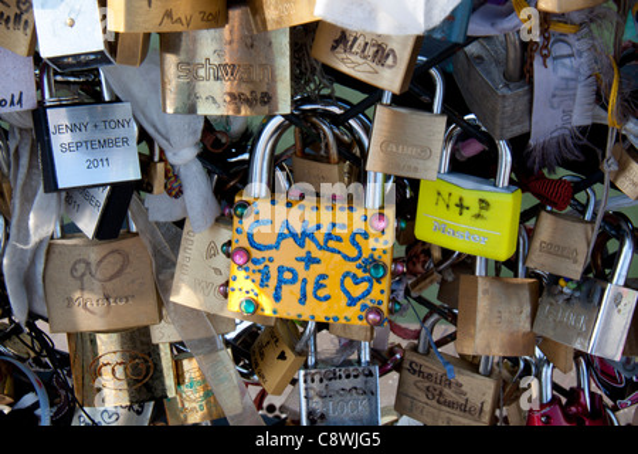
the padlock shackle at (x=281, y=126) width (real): 5 cm.
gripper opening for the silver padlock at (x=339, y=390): 4 cm.
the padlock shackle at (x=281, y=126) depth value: 47 cm.
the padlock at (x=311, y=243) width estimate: 7 cm.
